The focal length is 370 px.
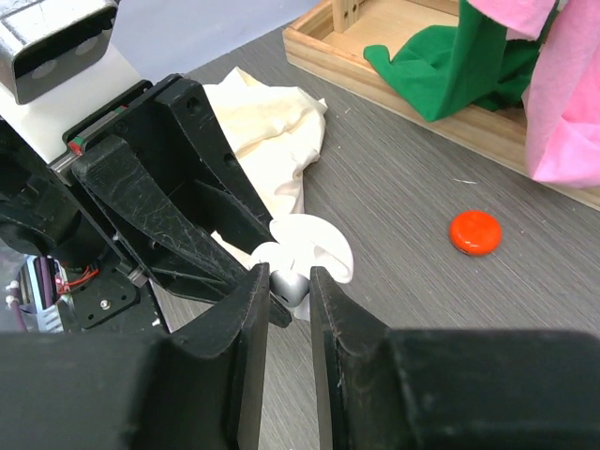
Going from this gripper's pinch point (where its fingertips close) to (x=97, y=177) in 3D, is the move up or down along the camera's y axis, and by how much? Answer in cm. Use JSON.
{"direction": "up", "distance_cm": 3.8}

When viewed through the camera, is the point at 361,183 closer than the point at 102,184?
No

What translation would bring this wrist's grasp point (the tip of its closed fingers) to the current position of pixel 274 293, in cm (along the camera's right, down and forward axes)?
(-0.8, 1.3, 2.9)

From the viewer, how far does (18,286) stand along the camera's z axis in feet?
1.459

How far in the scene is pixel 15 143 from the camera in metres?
0.221

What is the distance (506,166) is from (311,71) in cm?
30.7

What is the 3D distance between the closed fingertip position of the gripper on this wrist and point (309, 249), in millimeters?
26

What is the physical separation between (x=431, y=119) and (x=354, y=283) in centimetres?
20.4

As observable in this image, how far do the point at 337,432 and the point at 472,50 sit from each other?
362 mm

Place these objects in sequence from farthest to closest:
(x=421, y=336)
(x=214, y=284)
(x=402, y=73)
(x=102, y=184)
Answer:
(x=402, y=73), (x=214, y=284), (x=102, y=184), (x=421, y=336)

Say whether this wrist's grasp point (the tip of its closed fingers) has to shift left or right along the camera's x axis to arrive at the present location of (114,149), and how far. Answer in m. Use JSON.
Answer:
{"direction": "left", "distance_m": 0.070}

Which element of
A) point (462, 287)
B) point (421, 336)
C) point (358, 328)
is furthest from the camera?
point (462, 287)

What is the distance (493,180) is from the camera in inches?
16.66

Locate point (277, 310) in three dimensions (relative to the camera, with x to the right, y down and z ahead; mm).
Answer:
(-9, 41, 186)

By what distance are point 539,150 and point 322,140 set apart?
9.42 inches

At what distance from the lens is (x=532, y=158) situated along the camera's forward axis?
0.334 m

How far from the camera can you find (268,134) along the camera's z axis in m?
0.443

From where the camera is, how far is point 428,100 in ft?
1.373

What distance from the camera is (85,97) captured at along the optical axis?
0.156 meters

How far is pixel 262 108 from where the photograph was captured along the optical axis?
431mm

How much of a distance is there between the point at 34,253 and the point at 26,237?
0.046 m

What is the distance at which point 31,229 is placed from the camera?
12.81 inches

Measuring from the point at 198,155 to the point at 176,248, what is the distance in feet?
0.150

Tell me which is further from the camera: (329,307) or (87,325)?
(87,325)

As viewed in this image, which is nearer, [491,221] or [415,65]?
[491,221]

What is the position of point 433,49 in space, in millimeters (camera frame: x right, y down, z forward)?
(197, -256, 520)

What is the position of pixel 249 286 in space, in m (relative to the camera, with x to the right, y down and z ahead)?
(-0.014, 0.018, 0.116)
